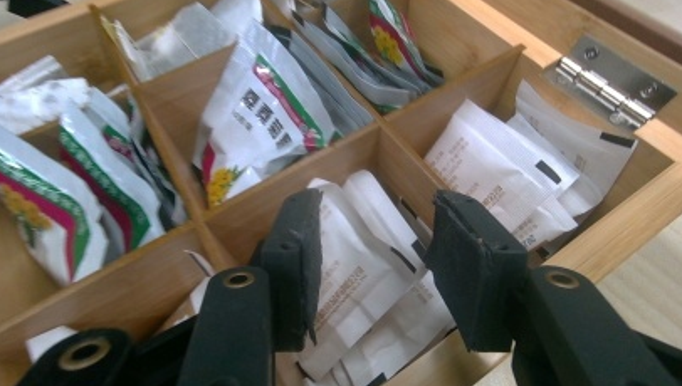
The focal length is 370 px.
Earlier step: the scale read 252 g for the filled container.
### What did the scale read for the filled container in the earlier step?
The scale read 252 g.

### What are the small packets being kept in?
They are in a wooden box divided into compartments.

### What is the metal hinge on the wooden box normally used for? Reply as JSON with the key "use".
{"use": "joining two parts so that one can swing open and shut"}

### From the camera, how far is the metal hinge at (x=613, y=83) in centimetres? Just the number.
13.4

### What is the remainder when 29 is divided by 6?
The remainder is 5

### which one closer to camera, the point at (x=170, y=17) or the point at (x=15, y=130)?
point at (x=15, y=130)

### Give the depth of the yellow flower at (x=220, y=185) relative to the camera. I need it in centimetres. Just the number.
14.5

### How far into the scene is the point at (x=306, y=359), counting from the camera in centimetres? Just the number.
13.1

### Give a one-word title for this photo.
Sachets

